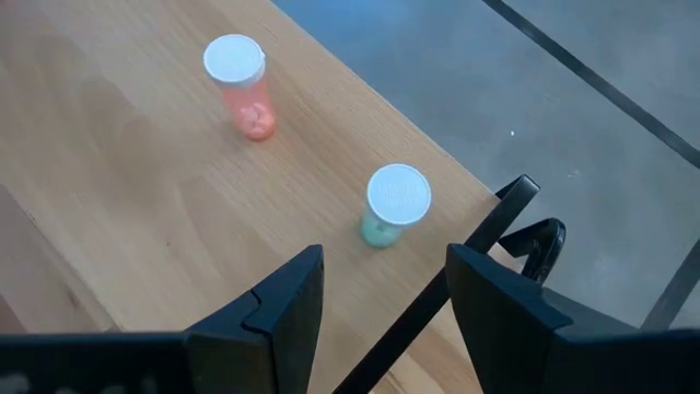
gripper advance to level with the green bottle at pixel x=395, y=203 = 38 mm
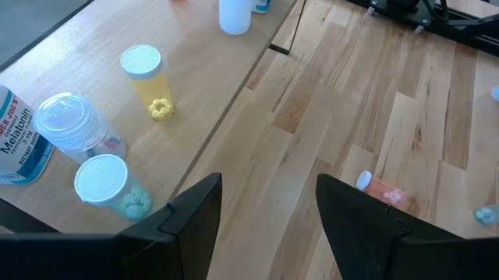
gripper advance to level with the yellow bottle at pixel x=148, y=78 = 77 mm
